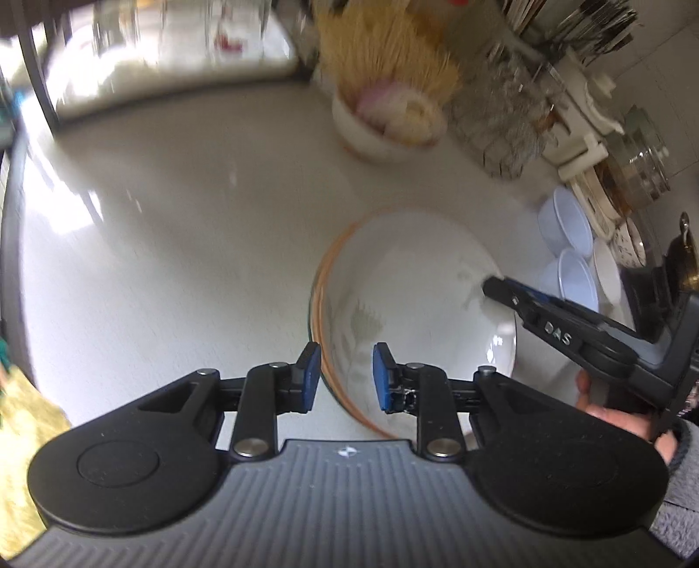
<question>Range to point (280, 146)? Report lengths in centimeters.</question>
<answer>29.0cm.</answer>
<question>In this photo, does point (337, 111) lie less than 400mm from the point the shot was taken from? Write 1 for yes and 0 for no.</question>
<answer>1</answer>
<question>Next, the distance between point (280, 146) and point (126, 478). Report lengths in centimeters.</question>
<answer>29.6cm.</answer>
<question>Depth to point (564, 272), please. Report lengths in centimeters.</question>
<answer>40.1cm.</answer>
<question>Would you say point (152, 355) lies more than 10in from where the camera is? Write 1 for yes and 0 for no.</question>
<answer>0</answer>
